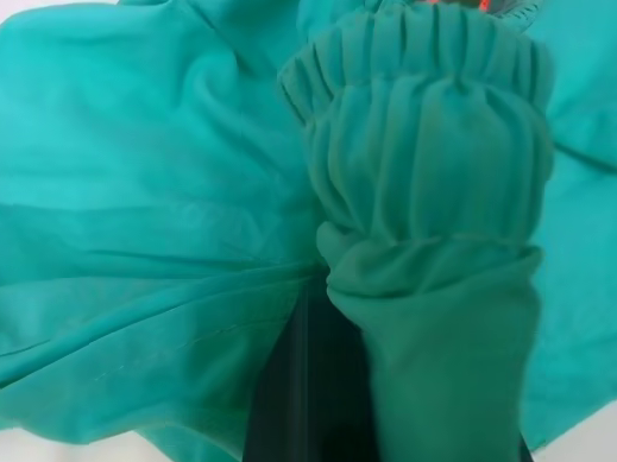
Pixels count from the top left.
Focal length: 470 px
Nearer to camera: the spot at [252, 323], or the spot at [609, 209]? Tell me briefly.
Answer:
The spot at [252, 323] sits closer.
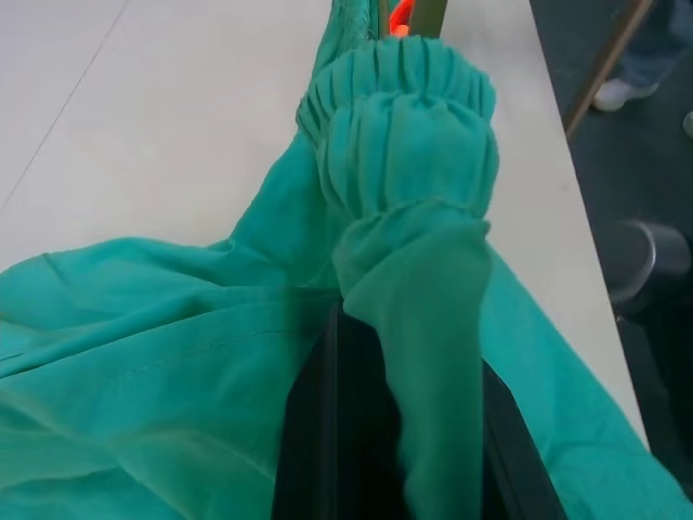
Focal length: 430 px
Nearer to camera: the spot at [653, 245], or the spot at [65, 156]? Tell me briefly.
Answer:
The spot at [65, 156] sits closer.
